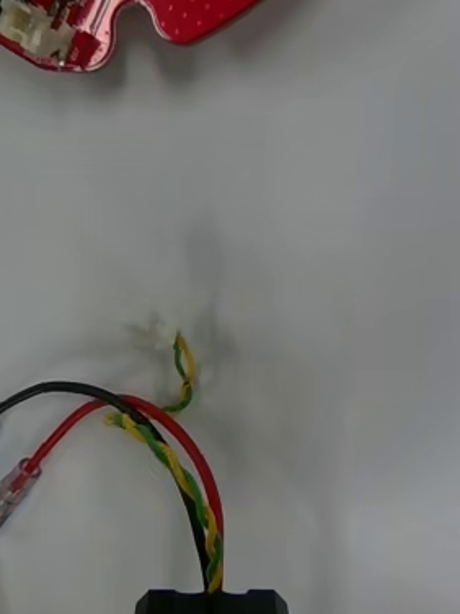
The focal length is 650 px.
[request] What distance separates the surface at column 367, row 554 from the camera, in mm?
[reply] 121 millimetres
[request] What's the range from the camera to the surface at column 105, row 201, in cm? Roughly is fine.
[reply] 11 centimetres
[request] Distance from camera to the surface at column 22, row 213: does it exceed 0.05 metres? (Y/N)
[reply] Y
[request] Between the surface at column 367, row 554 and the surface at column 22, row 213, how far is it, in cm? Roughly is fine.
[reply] 9 centimetres
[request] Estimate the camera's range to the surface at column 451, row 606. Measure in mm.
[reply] 121 millimetres
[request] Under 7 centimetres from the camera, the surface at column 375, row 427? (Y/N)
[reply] N
